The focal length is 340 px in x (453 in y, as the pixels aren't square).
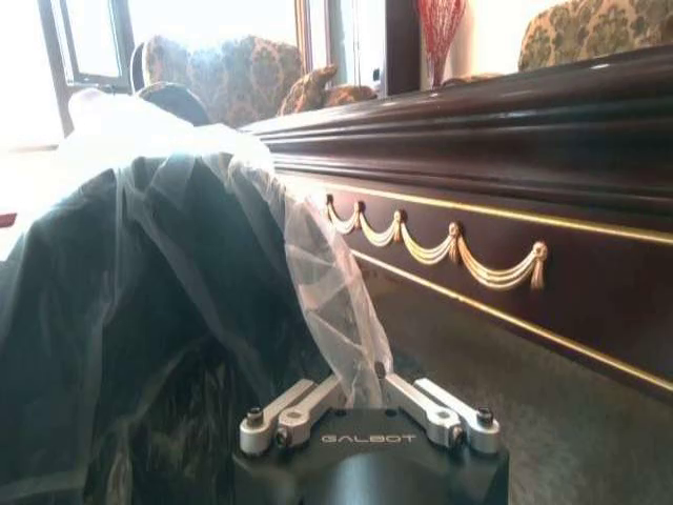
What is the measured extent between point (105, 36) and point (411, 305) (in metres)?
3.806

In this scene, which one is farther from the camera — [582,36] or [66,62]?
[66,62]

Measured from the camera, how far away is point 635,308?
30.7 centimetres

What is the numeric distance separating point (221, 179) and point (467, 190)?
326mm

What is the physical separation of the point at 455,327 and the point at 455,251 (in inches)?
27.68

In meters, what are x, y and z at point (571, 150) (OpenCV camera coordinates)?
(0.215, -0.076, 0.317)

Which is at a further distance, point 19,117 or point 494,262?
point 19,117

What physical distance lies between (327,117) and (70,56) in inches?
152.23

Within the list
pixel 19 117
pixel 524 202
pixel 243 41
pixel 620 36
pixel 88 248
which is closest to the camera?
pixel 88 248

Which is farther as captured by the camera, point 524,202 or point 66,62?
point 66,62

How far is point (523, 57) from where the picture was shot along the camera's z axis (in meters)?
2.050

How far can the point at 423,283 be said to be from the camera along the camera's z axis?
52.3 centimetres

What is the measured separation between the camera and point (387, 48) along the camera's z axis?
288.3cm

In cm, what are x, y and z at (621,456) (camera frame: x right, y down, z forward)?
(53.5, 27.8, 64.9)

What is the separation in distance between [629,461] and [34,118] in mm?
4476

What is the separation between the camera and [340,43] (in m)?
3.766

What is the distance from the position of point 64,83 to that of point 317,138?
3.837 m

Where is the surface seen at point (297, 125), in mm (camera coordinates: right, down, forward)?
(-89, -212, 725)

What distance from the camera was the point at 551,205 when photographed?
0.347 meters

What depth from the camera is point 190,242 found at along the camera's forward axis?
204 mm

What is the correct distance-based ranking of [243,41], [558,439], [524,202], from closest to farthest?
[524,202] < [558,439] < [243,41]

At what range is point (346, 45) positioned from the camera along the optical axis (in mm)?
3704

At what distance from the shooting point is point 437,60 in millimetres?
2760
